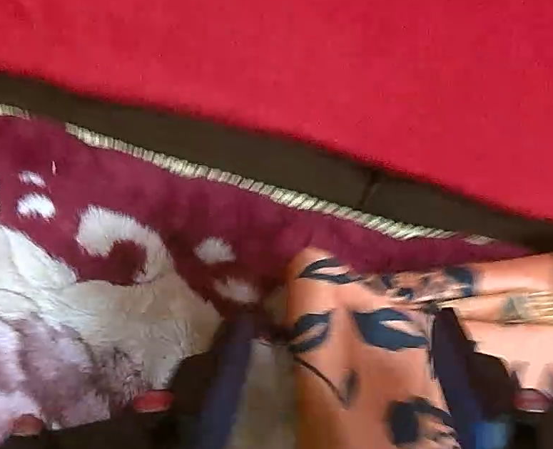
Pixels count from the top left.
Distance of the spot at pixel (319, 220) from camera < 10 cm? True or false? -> false
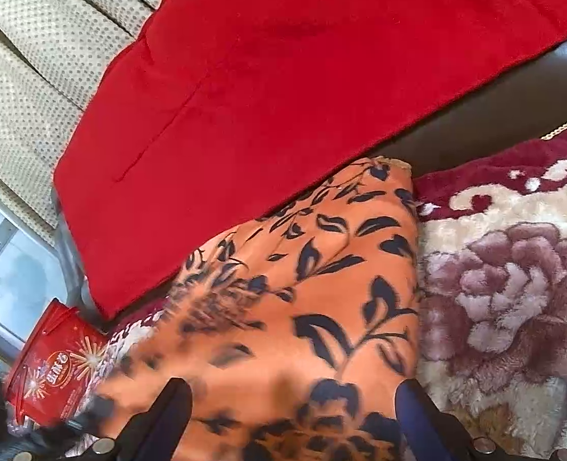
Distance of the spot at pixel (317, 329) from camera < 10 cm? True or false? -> false
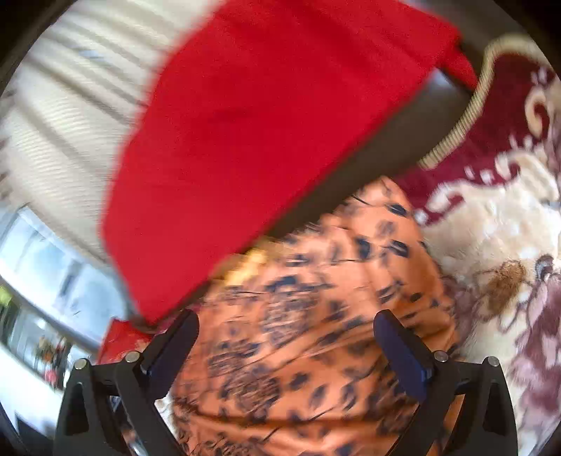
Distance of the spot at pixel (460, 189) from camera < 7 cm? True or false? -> false
